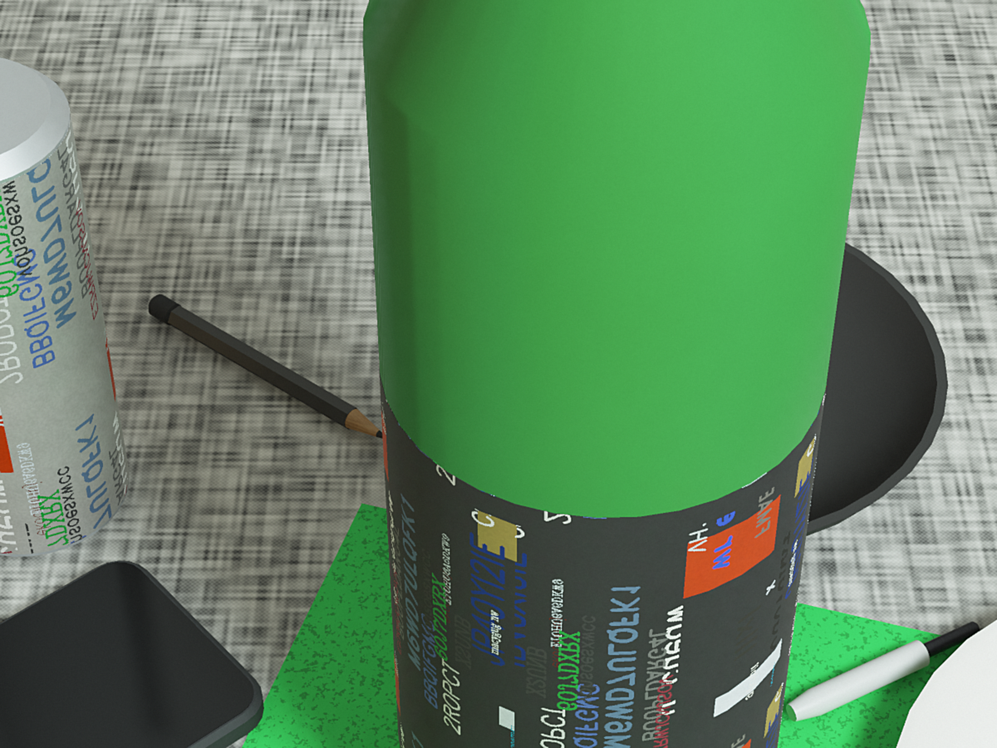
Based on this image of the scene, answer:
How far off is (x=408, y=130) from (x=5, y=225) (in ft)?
0.626

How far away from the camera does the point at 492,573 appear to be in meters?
0.428

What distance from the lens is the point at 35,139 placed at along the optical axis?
0.530 metres

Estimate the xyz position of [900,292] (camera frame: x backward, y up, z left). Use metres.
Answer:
(-0.644, 0.023, -0.116)

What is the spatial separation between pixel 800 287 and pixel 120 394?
316 millimetres

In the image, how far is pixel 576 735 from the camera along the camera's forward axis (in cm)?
45.3

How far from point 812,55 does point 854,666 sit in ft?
0.841

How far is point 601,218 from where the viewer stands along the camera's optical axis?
361mm

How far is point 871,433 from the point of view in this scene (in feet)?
2.062

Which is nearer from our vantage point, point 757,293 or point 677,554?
point 757,293

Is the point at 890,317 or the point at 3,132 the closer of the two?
the point at 3,132

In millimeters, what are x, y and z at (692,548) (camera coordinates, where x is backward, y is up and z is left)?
(-419, -33, -36)

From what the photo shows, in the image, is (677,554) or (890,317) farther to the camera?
(890,317)

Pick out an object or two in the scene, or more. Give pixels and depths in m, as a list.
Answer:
- plug [875, 674]: 0.572 m

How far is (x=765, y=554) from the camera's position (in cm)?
43.5

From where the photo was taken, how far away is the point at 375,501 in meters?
0.627

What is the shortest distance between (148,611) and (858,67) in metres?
0.283

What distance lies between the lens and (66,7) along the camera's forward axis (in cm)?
80.7
